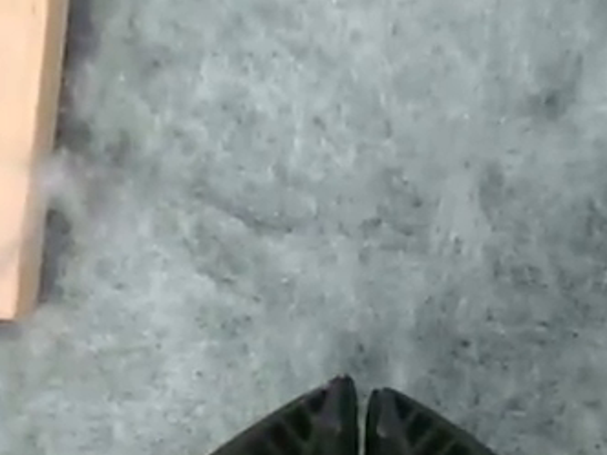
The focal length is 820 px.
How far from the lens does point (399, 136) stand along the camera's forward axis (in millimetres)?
140

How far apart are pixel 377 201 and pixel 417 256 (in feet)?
0.038

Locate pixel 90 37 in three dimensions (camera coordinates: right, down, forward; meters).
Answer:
(-0.034, -0.031, 0.143)

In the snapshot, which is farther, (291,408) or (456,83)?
(456,83)

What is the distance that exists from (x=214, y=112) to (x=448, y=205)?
0.042 metres

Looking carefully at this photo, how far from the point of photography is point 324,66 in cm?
14.1

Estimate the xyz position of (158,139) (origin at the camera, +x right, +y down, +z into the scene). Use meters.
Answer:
(-0.023, -0.014, 0.141)

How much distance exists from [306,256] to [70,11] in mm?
55

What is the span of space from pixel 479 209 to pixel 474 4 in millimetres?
35

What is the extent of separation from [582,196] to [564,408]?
0.122ft

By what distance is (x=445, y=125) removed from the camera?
14.0 cm

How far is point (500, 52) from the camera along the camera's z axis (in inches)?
5.52

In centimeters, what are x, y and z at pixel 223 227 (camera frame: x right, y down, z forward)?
(-1.3, 0.0, 14.0)

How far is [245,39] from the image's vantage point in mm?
142

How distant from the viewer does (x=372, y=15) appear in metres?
0.141

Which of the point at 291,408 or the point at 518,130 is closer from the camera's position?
the point at 291,408

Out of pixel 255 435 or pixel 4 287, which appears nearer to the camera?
pixel 255 435

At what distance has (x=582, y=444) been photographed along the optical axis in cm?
13.7

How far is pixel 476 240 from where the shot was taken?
139 millimetres

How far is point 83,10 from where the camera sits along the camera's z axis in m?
0.143

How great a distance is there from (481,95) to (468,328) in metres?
0.040
